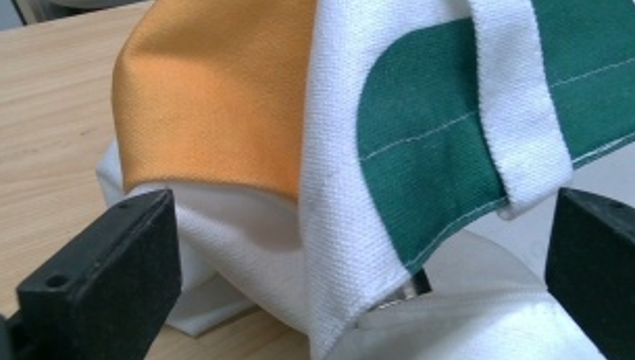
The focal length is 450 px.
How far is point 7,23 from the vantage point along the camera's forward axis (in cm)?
124.5

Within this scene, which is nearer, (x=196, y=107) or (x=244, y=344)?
(x=196, y=107)

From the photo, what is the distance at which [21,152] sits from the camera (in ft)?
1.01

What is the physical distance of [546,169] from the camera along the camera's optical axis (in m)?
0.09

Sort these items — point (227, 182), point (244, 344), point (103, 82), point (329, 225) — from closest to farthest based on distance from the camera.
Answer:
point (329, 225)
point (227, 182)
point (244, 344)
point (103, 82)

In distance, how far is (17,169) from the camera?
0.971ft

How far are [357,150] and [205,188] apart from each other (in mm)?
68

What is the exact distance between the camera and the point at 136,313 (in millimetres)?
80

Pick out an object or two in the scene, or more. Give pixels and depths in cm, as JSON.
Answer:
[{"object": "bag", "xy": [417, 194], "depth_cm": 9.0}]

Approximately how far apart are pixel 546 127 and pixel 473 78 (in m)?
0.02

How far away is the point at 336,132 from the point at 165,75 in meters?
0.08

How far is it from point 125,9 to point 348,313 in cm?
48.7

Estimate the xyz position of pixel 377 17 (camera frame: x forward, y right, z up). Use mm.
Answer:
(98, 13, 35)

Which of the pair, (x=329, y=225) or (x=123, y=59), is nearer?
(x=329, y=225)

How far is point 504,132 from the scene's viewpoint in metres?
0.10

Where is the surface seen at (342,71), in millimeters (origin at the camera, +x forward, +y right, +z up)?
(92, 5, 22)

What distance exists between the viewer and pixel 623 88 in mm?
119

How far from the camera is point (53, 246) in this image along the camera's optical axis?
0.822 feet
